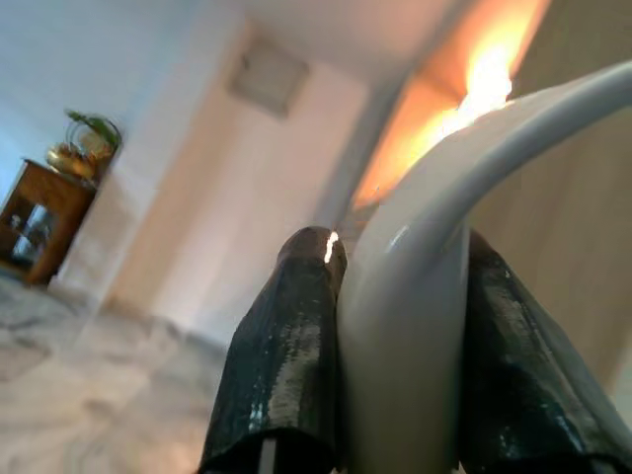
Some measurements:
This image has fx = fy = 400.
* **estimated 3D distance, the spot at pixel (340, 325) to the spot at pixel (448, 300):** 0.017 m
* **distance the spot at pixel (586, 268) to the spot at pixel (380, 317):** 0.916 m
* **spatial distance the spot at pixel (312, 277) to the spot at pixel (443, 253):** 0.022 m
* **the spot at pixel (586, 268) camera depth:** 0.800 m
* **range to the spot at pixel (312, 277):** 0.068 m
